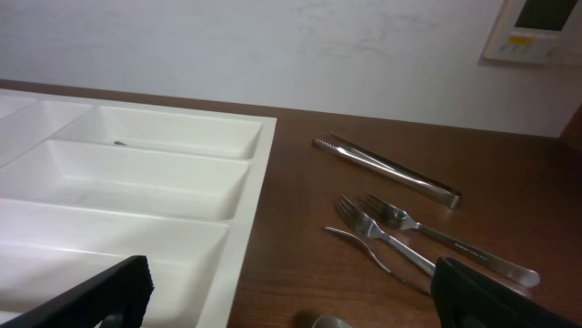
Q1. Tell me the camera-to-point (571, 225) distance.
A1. 37.6cm

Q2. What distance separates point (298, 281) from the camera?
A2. 27.1cm

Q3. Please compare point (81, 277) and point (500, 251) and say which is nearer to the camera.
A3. point (81, 277)

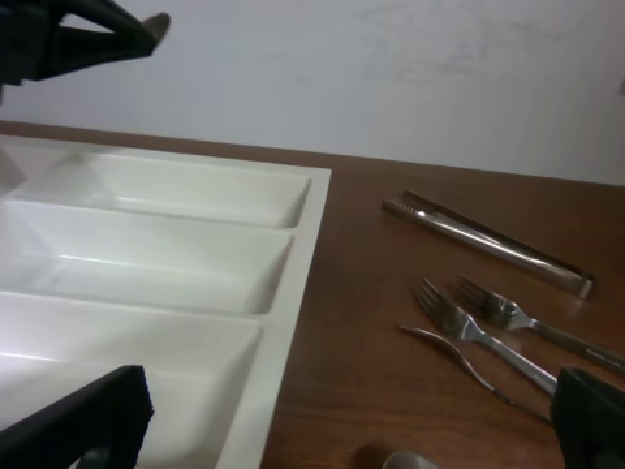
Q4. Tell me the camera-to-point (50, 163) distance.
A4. 45.5cm

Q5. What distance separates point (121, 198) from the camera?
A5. 46.3cm

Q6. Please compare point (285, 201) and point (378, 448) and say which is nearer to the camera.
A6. point (378, 448)

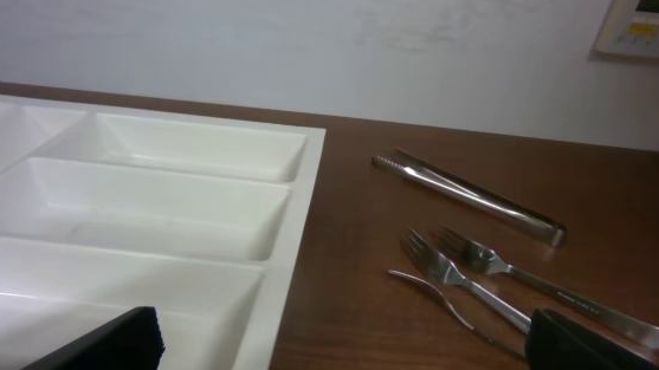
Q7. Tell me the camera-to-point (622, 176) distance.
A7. 51.8cm

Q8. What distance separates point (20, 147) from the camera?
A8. 42.7cm

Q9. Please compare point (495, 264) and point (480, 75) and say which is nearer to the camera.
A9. point (495, 264)

